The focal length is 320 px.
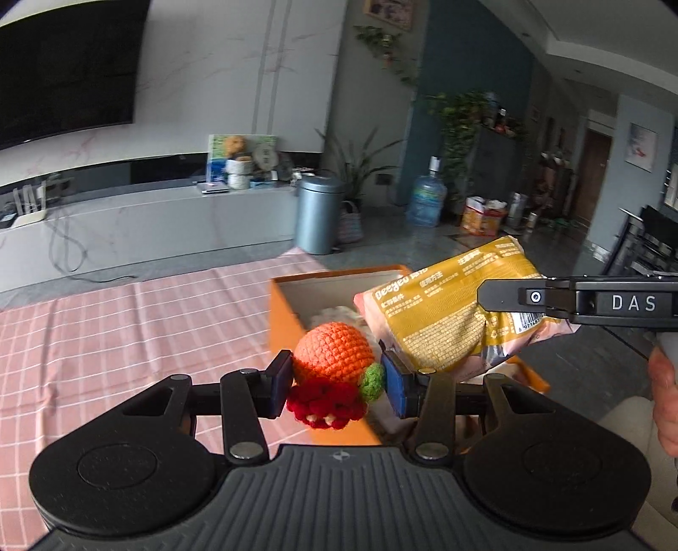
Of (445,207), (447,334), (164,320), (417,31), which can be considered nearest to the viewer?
(447,334)

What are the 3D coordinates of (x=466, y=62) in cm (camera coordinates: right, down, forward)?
(112.5, -197.4, 215.0)

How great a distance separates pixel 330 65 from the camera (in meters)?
1.628

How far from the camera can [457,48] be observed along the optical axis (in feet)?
6.635

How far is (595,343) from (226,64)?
2.610 m

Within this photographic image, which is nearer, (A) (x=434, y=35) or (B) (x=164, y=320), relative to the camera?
(B) (x=164, y=320)

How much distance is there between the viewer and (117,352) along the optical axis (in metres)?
0.362

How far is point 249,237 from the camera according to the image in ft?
5.452

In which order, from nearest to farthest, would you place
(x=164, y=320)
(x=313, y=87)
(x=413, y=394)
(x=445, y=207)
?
1. (x=413, y=394)
2. (x=164, y=320)
3. (x=313, y=87)
4. (x=445, y=207)

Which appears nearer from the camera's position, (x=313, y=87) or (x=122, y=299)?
(x=122, y=299)

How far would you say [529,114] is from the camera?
2987mm

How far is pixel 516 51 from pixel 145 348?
403.9 centimetres

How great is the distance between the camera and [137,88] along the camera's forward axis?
110.8cm

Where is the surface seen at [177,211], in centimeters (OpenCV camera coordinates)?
(-78.3, -34.4, 135.2)

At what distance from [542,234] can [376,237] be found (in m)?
2.488

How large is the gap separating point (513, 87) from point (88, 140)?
3.834 meters

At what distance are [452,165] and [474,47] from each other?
124.3 centimetres

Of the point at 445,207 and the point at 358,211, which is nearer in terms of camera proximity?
the point at 358,211

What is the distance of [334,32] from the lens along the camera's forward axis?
1516mm

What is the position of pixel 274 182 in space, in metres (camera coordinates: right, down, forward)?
(-0.375, -0.572, 1.701)

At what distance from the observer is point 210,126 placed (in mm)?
1449

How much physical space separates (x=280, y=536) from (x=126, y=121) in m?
1.663

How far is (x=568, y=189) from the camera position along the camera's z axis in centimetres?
412.2
